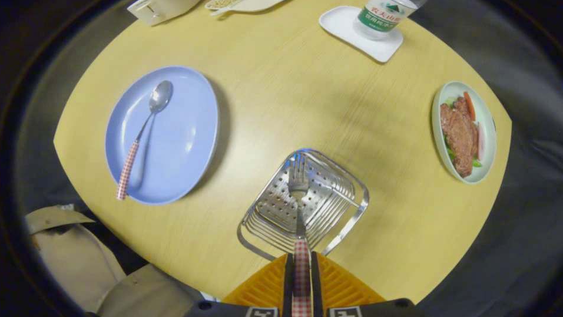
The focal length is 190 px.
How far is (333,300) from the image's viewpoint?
0.068 meters

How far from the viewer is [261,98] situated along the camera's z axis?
0.835 ft

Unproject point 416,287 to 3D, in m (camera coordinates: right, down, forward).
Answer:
(0.286, 0.313, 0.245)

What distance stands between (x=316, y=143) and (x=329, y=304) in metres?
0.217

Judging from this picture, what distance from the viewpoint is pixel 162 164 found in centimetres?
25.3

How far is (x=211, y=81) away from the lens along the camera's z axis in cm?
25.5

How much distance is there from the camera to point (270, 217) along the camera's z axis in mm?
245

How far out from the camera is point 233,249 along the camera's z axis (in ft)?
0.839

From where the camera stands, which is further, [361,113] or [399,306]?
[361,113]

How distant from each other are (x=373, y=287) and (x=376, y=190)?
0.221m

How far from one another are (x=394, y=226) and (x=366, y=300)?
0.775 feet

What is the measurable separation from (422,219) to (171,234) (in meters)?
0.427

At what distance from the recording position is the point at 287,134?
0.255m

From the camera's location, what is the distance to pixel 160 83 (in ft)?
0.777

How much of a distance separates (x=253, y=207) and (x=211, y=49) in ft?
0.966

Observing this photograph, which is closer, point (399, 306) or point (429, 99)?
point (399, 306)

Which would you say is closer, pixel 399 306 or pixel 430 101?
pixel 399 306

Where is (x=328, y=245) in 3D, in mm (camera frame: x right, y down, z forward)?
(64, 139, 239)

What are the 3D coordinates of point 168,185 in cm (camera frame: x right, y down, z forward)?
(-16.6, 3.9, 24.6)

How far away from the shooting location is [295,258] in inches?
4.93

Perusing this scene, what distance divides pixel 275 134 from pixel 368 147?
5.13 inches
